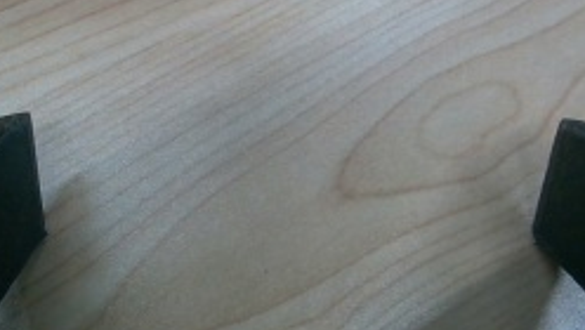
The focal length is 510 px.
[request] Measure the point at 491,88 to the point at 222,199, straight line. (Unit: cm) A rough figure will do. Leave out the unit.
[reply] 6
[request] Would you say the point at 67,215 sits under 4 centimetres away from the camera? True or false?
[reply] false
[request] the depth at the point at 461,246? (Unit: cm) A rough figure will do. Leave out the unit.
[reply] 10
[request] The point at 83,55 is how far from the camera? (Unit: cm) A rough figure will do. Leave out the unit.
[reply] 11
